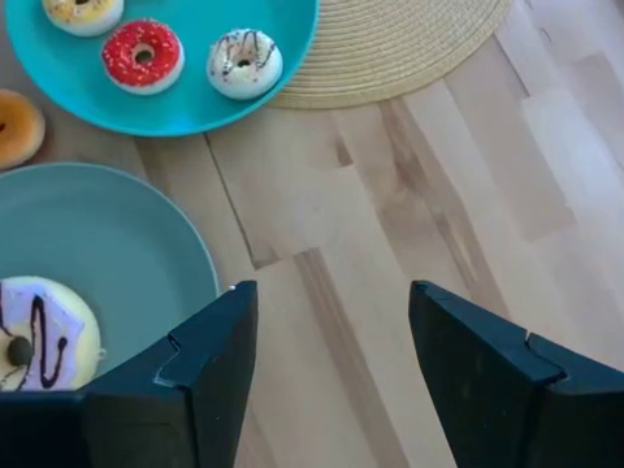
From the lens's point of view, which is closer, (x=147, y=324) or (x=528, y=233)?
(x=147, y=324)

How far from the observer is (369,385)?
0.859 feet

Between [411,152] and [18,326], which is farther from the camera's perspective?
[411,152]

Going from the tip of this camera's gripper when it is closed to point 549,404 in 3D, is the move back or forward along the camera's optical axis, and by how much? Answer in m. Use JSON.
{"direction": "back", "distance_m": 0.051}

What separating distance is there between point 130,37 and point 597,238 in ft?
1.122

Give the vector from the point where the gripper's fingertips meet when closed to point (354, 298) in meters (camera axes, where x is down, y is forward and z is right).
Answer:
(0.022, 0.163, 0.019)

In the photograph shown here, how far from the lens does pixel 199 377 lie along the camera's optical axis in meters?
0.061

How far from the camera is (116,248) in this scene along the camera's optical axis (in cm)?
26.1

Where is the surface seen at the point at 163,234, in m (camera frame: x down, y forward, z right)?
(0.000, 0.261, -0.092)

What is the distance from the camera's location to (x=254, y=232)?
0.274m

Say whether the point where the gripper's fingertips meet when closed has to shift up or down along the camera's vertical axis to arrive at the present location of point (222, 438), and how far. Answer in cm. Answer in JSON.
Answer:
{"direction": "down", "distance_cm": 1.8}

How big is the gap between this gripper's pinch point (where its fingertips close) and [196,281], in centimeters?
16.5

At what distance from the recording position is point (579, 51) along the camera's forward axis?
1.071 ft

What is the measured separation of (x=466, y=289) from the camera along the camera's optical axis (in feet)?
0.920

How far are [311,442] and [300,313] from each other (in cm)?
7.6

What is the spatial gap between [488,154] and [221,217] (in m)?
0.191

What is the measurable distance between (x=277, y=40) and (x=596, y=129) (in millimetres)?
241

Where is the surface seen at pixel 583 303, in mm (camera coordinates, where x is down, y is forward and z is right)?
(47, 287, 182)

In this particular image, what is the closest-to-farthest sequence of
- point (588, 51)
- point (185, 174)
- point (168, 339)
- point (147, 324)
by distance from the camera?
point (168, 339) < point (147, 324) < point (185, 174) < point (588, 51)

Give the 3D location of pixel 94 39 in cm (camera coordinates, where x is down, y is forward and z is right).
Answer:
(-13.1, 28.1, -14.7)

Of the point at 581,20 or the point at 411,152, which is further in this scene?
the point at 581,20

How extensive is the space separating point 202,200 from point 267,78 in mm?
88

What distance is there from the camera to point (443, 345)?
88mm

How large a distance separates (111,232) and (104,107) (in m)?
0.083

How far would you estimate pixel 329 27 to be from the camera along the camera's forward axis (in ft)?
1.013

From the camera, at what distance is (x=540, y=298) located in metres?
0.284

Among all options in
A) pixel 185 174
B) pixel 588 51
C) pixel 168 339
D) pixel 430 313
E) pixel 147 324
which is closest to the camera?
pixel 168 339
